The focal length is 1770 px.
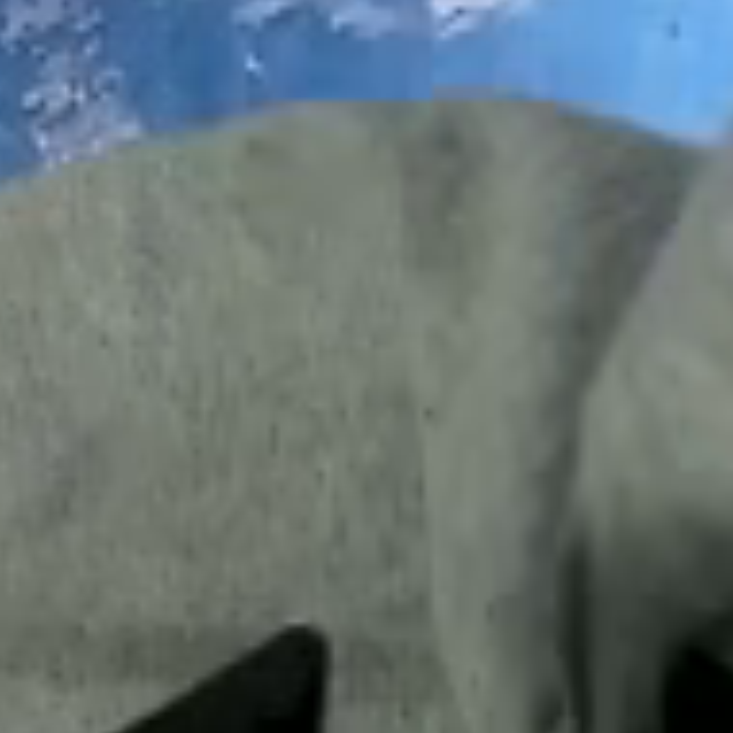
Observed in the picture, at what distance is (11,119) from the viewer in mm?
334

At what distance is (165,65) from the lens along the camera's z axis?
0.312m

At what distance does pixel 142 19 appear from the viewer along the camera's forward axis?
315 millimetres

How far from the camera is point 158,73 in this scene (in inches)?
12.34

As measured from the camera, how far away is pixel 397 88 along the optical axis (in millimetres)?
285

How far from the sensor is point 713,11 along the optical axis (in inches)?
10.02

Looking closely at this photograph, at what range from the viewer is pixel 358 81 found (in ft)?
0.950

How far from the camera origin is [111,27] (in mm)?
320

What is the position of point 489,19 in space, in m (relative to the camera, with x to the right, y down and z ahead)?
(0.019, -0.054, 0.276)

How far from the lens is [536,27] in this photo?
0.271m

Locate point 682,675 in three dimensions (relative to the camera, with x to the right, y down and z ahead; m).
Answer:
(0.032, 0.032, 0.178)
